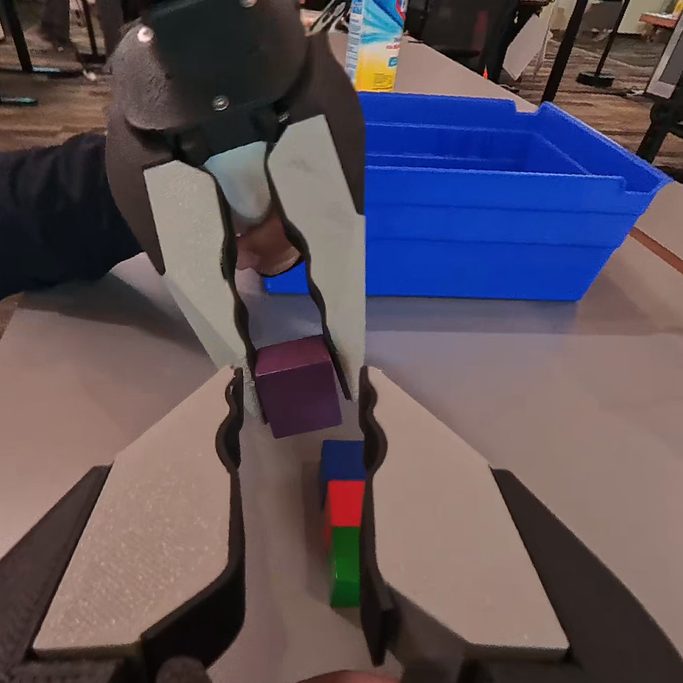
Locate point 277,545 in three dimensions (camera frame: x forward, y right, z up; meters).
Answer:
(0.210, -0.031, -0.097)

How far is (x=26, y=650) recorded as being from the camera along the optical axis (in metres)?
0.05

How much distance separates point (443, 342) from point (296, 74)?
0.22 meters

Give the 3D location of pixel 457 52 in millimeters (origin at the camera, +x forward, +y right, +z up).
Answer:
(2234, 459, 1160)

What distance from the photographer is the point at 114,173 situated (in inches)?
7.15

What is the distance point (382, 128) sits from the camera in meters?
0.51

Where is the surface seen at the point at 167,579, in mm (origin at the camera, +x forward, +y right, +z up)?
(64, -26, -36)

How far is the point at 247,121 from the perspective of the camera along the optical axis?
0.620 ft

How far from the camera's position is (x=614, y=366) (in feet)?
1.18

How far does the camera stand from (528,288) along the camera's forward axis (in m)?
0.41

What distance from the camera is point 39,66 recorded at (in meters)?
4.17

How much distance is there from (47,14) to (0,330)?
167.86 inches

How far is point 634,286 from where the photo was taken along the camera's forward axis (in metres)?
0.46

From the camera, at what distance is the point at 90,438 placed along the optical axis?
0.816 feet
